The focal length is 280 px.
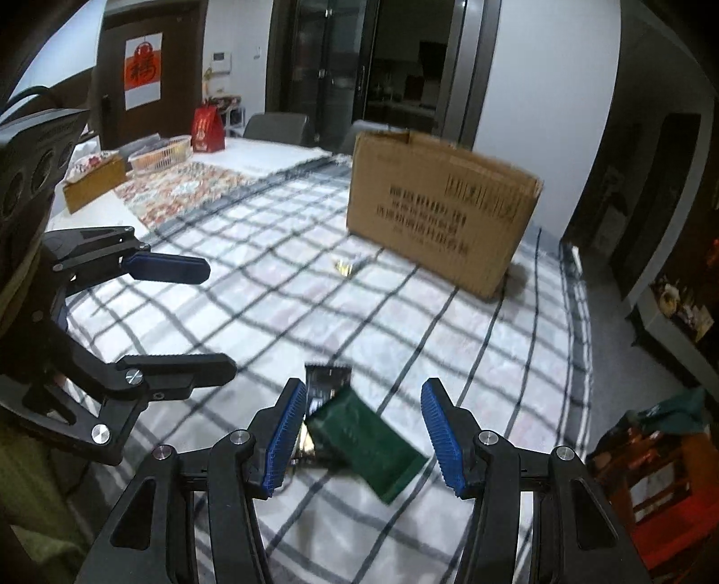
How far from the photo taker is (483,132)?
1058 mm

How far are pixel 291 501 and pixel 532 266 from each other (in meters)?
0.484

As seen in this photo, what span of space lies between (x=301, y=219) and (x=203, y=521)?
42.4cm

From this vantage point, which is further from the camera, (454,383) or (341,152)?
(341,152)

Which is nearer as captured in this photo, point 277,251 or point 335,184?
point 277,251

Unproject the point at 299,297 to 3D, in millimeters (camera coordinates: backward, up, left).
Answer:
(-304, 13, 72)

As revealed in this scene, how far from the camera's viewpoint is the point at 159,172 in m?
0.651

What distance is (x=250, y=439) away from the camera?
7.5cm

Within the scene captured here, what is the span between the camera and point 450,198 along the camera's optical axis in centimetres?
28.2

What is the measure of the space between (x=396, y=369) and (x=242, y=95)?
250.9 cm

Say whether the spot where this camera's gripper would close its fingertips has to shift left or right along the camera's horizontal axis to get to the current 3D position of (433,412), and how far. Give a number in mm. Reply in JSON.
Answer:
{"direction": "right", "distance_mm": 26}

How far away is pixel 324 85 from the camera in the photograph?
140.4 centimetres

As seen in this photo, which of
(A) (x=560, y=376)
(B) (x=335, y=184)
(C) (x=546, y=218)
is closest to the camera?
(A) (x=560, y=376)

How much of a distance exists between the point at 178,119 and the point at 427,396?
271.7cm

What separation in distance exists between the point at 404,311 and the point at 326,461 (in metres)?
0.181

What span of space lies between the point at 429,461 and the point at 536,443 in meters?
0.110

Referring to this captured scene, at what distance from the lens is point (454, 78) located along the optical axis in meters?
1.087

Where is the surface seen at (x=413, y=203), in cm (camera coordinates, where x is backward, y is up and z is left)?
(-31.6, 12.8, -6.0)

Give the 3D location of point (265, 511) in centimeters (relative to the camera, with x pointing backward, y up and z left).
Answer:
(-15.0, -14.4, 7.0)

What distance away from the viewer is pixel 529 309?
1.089 feet

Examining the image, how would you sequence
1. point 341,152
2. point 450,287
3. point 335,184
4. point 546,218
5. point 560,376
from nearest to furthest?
1. point 560,376
2. point 450,287
3. point 335,184
4. point 341,152
5. point 546,218

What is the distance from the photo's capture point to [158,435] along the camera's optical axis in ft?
0.560

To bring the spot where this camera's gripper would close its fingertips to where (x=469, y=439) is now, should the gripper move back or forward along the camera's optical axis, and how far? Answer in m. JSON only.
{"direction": "back", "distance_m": 0.051}

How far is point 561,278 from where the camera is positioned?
0.408 meters

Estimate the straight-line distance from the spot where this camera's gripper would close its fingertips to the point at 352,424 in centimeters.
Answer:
7.1

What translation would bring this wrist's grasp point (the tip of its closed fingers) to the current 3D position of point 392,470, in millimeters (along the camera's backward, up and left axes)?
(-48, -81, -20)

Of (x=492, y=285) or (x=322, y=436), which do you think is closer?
(x=322, y=436)
